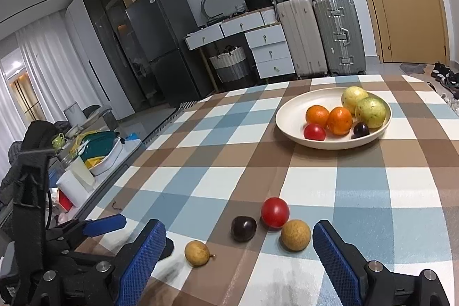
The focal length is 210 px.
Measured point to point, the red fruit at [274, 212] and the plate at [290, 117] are 218 millimetres apart.
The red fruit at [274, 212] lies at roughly 200 millimetres from the camera.
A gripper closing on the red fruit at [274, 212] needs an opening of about 28 millimetres.
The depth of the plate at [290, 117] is 363 millimetres.
